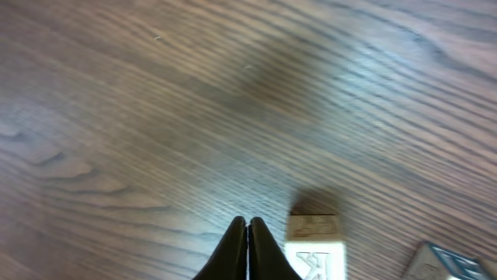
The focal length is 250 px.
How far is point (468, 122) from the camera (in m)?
0.132
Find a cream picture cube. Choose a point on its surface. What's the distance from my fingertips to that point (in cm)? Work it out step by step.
Where the fingertips would meet: pixel (245, 231), depth ≈ 9.5 cm
Cream picture cube: pixel (314, 245), depth ≈ 12.9 cm
Forward = object depth - fingertip depth = 12.9 - 9.5 = 3.4 cm
Right of the fingertips ≈ 3.5 cm
Down from the fingertips ≈ 2.0 cm
Total distance = √(forward² + right² + down²) = √(3.4² + 3.5² + 2.0²) = 5.3 cm
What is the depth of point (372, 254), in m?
0.156
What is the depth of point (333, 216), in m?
0.153
